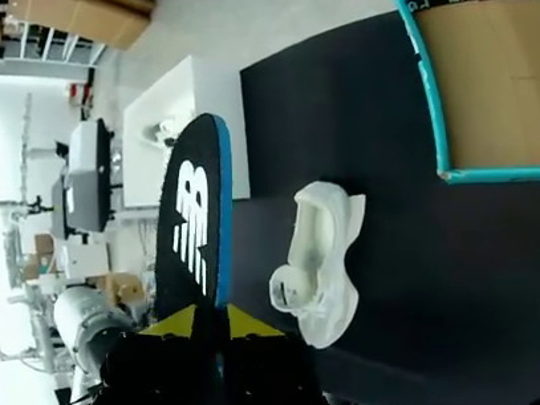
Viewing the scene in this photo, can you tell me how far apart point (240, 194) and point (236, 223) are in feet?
0.28

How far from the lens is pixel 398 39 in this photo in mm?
381

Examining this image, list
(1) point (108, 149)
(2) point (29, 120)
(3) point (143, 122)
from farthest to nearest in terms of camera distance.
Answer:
(2) point (29, 120)
(1) point (108, 149)
(3) point (143, 122)

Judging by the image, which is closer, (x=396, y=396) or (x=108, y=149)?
(x=396, y=396)

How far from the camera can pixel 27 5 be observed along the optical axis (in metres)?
1.63

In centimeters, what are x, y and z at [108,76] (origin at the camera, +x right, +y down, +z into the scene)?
(-235.0, -195.6, 342.6)

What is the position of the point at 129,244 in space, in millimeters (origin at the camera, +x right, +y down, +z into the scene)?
(-1613, 498, 2939)

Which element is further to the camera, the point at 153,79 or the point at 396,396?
the point at 153,79

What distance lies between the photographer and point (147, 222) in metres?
2.62

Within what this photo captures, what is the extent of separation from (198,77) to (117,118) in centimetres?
328.1

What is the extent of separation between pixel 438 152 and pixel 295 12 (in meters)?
1.55

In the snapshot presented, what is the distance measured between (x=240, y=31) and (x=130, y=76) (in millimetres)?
1913

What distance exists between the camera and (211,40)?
186.2 cm

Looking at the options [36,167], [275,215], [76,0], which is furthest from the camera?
[36,167]

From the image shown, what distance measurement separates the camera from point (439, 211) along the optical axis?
369 mm

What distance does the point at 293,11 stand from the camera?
1382mm

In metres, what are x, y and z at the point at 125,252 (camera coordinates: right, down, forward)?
(-1.723, 0.616, 3.027)

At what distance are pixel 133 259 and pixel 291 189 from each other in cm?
288.8

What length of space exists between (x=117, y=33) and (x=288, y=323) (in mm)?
3611

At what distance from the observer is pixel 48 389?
297.3 cm

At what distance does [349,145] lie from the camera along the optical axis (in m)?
0.46

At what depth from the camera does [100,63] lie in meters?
3.77

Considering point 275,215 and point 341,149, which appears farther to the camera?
point 275,215
